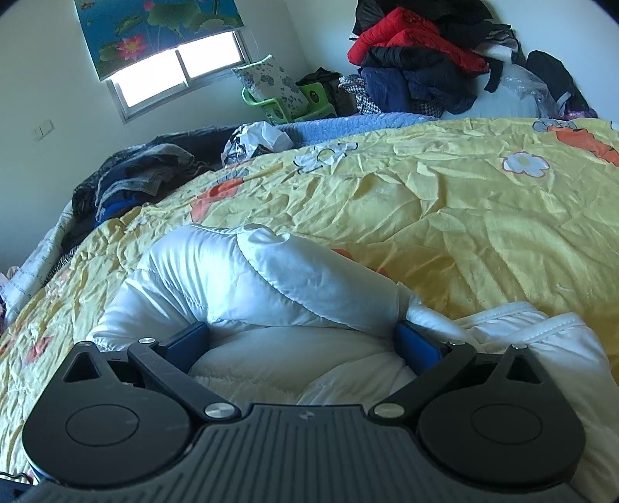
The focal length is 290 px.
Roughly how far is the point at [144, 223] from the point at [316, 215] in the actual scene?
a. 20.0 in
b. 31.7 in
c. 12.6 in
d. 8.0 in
c. 12.6 in
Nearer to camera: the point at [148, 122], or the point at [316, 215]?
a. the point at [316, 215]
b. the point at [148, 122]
a. the point at [316, 215]
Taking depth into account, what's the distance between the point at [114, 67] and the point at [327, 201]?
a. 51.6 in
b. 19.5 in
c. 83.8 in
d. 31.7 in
c. 83.8 in
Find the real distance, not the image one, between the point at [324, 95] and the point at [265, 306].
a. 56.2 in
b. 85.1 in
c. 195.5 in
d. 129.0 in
b. 85.1 in
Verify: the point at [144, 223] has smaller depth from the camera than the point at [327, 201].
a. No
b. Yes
a. No
